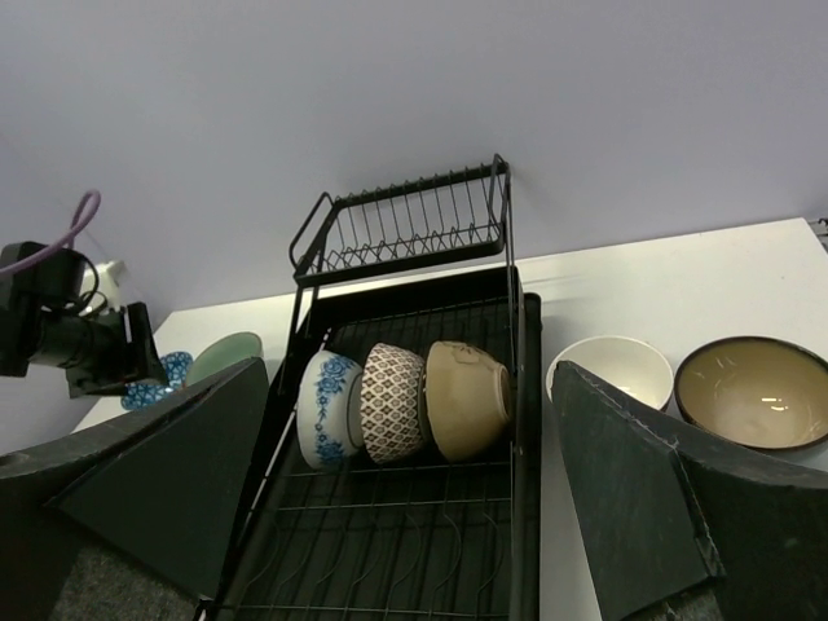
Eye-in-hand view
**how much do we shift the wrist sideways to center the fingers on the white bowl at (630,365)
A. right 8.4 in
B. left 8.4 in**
A.

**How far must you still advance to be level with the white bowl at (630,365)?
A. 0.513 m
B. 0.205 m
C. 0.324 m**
B.

